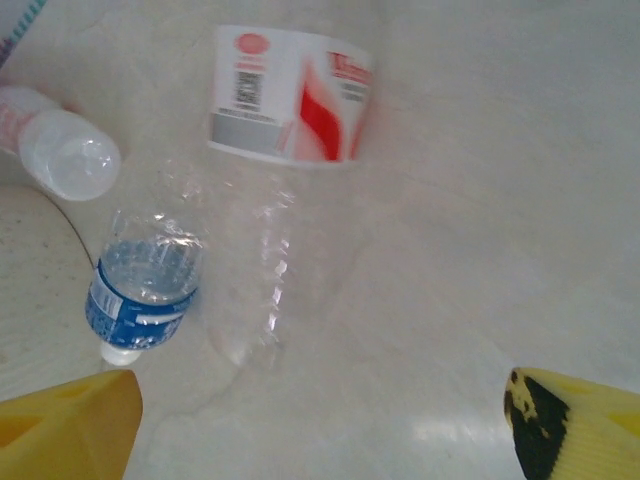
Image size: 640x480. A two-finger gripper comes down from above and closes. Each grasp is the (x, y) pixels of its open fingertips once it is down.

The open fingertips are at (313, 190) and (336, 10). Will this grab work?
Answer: Yes

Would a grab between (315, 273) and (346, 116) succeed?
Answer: No

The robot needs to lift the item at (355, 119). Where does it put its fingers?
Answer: [[283, 179], [305, 13]]

